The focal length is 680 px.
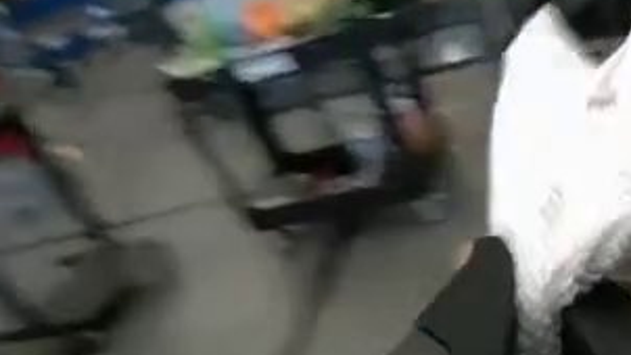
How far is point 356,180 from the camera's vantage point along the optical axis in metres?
2.312

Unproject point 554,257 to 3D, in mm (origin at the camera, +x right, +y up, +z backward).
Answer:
(30, -10, -83)

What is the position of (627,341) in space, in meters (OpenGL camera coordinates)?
(0.032, -0.017, -0.066)

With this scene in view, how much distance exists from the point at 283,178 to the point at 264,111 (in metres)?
0.308

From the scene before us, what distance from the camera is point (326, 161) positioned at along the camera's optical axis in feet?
7.917

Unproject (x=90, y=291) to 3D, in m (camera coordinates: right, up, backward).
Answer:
(-0.843, -0.436, -2.853)

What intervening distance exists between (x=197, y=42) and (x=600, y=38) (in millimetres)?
1694

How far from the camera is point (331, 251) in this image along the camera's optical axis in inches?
97.16

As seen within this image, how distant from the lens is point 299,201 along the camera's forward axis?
2417mm

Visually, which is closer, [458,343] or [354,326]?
[458,343]

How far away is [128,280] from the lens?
9.436ft

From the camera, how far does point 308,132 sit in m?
2.504

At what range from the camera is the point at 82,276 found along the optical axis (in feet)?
9.857

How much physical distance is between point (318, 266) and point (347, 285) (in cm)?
19.7

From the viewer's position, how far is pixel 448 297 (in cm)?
8.1

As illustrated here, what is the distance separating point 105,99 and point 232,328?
7.172 ft

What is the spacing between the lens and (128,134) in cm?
414.6

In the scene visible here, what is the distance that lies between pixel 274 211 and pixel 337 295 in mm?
417

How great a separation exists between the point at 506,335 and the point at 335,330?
6.799 ft
